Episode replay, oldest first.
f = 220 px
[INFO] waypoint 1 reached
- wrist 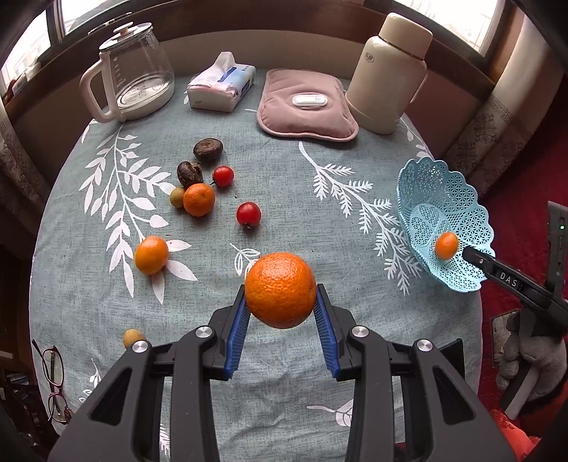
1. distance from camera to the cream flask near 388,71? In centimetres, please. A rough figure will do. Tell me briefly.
Estimated at 26 centimeters.
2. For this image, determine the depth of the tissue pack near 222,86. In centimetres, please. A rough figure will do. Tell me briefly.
Roughly 31 centimeters.
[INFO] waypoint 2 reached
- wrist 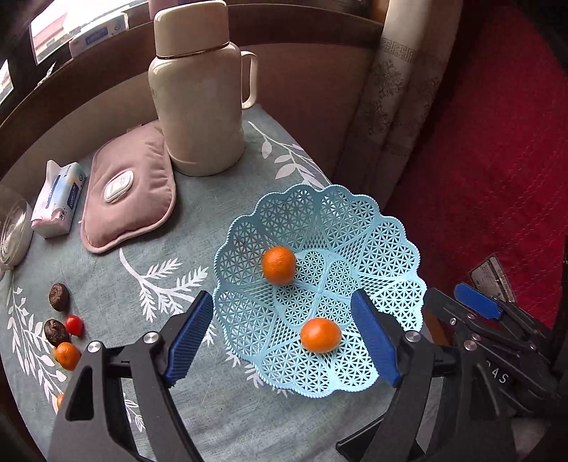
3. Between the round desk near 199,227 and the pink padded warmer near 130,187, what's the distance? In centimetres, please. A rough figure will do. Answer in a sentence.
It comes to 11 centimeters.
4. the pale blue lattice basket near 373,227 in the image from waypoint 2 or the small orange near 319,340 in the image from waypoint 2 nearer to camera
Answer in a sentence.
That's the small orange.
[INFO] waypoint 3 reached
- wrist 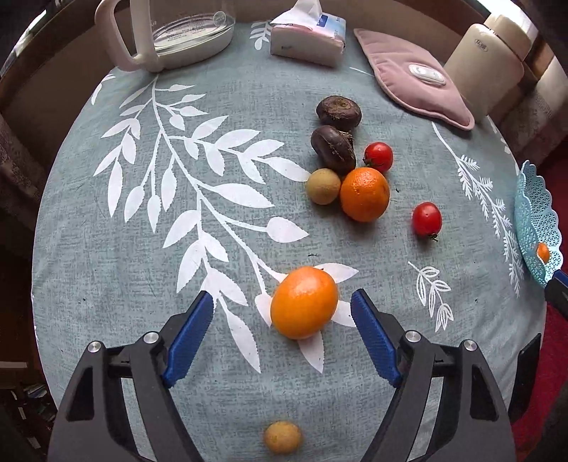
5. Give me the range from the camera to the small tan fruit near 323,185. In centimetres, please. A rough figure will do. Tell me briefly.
Approximately 15 centimeters.
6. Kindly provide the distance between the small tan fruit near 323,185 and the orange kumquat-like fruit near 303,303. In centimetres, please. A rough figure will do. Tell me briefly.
Looks like 8 centimeters.
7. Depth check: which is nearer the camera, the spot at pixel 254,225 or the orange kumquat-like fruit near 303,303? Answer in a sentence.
Pretty sure it's the orange kumquat-like fruit near 303,303.
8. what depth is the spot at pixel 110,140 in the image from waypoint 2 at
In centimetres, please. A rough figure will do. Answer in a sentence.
I'd estimate 30 centimeters.
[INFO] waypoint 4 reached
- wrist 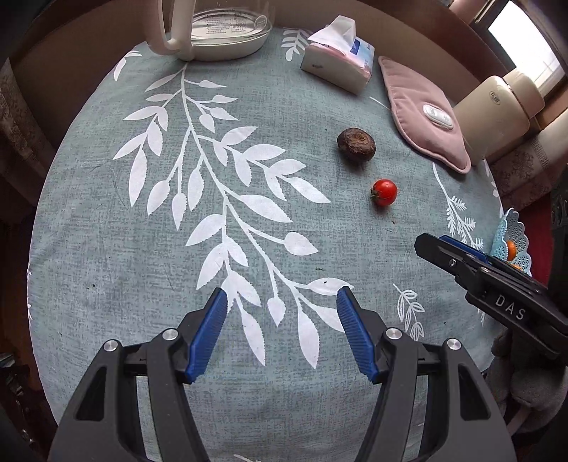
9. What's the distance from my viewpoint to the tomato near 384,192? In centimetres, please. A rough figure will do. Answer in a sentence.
It's roughly 19 centimeters from the lens.
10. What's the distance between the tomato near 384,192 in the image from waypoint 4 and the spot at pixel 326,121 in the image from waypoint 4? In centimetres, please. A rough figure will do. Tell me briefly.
Close to 10 centimeters.
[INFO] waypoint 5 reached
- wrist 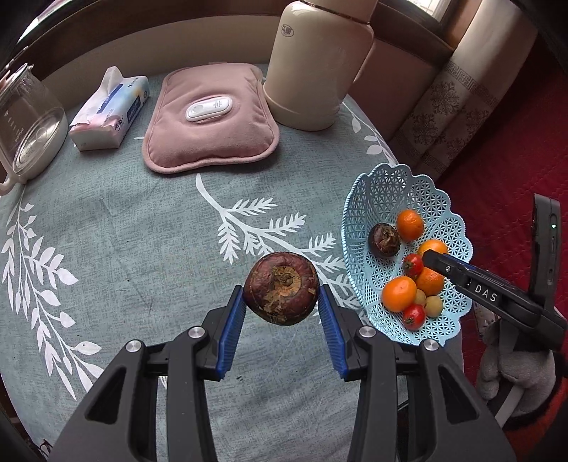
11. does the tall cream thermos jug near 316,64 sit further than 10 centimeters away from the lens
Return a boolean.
True
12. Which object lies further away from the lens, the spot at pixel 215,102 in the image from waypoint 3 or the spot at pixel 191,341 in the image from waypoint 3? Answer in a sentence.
The spot at pixel 215,102 in the image from waypoint 3 is deeper.
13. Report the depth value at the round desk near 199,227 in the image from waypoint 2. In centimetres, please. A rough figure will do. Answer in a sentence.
The depth is 26 centimeters.
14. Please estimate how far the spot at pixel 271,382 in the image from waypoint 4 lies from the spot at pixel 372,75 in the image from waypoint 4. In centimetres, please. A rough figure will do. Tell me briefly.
Straight line: 45 centimeters.
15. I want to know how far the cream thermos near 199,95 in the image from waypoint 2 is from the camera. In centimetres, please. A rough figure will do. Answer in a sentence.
The depth is 20 centimeters.
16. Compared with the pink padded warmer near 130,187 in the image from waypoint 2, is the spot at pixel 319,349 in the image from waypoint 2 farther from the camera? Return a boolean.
False
